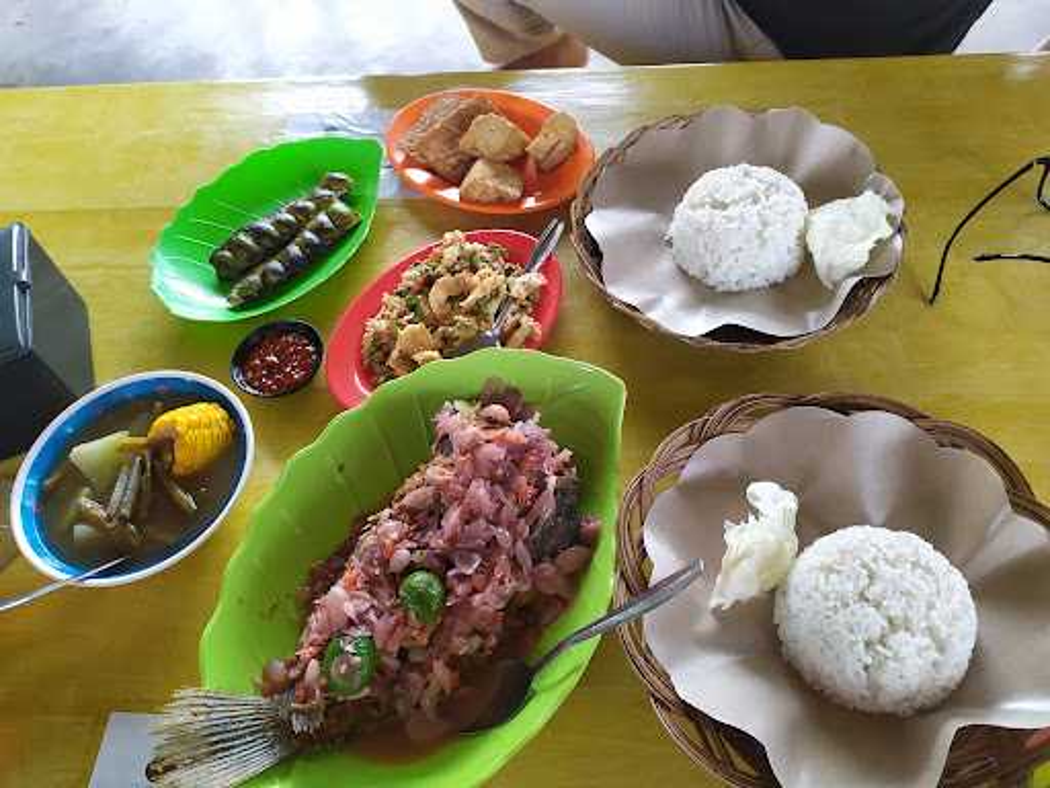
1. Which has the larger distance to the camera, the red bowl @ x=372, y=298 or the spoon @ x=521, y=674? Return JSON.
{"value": "red bowl"}
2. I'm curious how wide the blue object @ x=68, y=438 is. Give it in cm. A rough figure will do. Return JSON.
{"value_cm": 17}
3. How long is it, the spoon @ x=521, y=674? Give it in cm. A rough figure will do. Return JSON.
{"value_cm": 17}
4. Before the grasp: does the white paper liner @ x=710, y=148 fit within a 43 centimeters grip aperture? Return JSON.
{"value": true}
